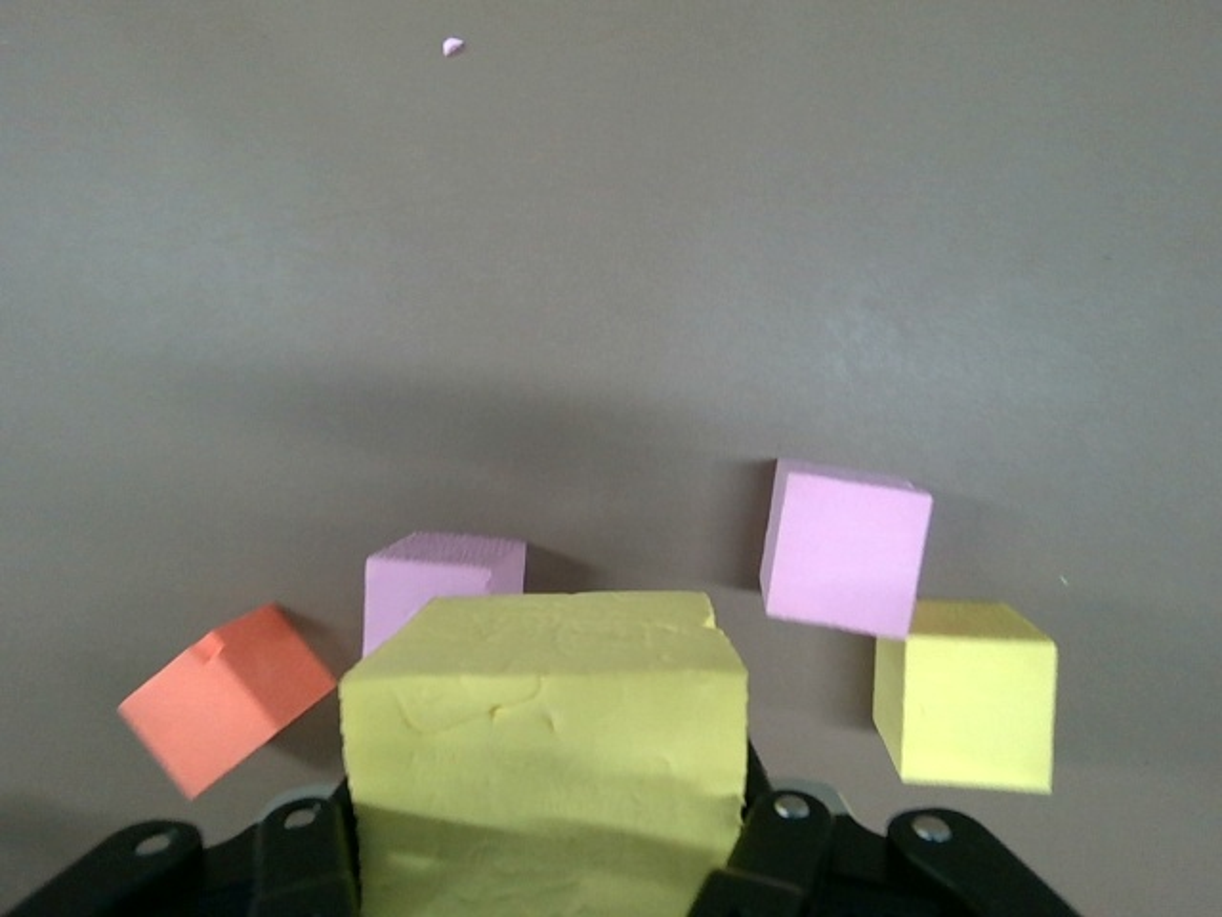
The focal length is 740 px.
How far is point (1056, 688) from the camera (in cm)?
35.4
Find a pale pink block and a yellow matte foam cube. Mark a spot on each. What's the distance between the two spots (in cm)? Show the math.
Pale pink block: at (422, 568), depth ≈ 33.0 cm
Yellow matte foam cube: at (965, 688), depth ≈ 30.4 cm
Difference across the image ≈ 23.5 cm
Depth difference = 33.0 − 30.4 = 2.6 cm
Total distance = √(difference across the image² + depth difference²) = √(23.5² + 2.6²) = 23.6 cm
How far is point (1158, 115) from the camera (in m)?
0.323
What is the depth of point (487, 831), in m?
0.113
